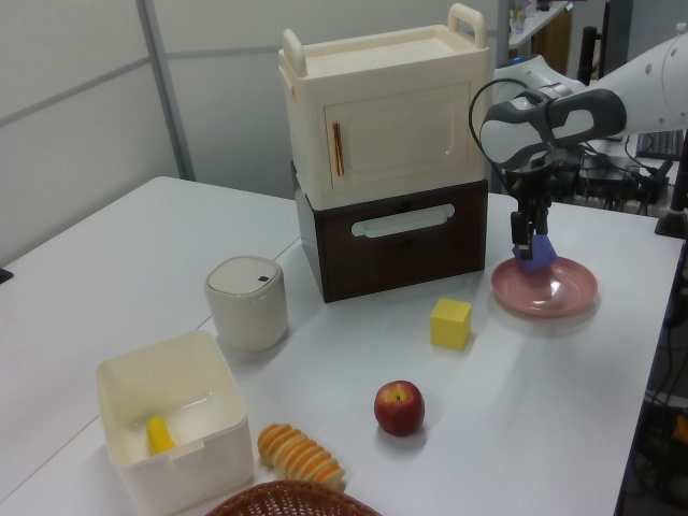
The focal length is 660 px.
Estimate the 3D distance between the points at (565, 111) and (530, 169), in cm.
26.5
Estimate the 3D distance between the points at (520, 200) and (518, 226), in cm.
4.7
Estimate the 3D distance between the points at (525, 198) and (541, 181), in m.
0.040
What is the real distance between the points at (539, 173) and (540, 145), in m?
0.208
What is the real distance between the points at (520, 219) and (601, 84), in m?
0.346
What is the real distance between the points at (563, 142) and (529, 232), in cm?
30.0
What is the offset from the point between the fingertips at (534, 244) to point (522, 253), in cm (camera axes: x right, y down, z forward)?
-3.4, 1.6, -4.5
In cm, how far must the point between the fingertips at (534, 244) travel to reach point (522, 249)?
6.1
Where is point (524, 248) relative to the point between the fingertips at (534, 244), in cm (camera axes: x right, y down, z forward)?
-3.4, 0.9, -5.1
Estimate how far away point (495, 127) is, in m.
0.958
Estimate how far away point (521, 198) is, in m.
1.134
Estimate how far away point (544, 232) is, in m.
1.242
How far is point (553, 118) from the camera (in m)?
0.869
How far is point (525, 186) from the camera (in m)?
1.121
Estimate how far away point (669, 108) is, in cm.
75.3
